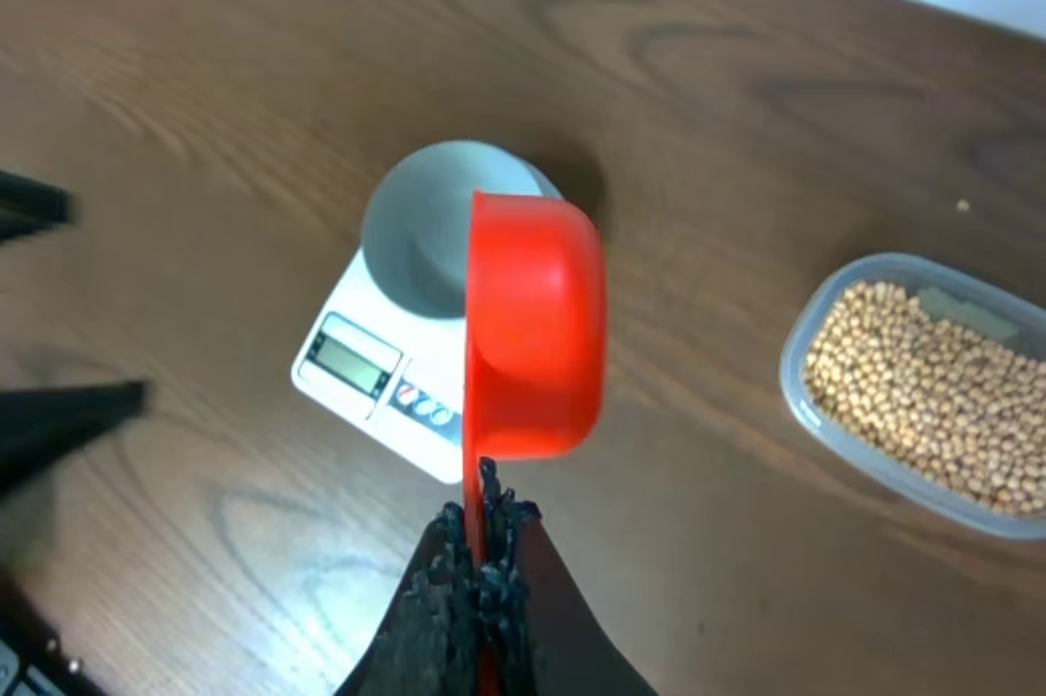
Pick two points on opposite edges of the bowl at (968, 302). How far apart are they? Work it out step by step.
Actual span ≈ 12.3 cm
Opposite edges: (909, 497), (1011, 293)
Apparent span = sqrt((1011 - 909)^2 + (497 - 293)^2) = 228 px
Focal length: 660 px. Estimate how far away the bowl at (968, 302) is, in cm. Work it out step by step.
Distance = focal length * actual span / apparent span = 660 * 12.3 / 228 = 35.6 cm
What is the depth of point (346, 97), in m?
0.55
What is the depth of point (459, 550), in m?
0.09
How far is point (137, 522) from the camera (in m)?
0.50
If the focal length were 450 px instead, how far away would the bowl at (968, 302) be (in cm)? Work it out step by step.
Distance = focal length * actual span / apparent span = 450 * 12.3 / 228 = 24.3 cm
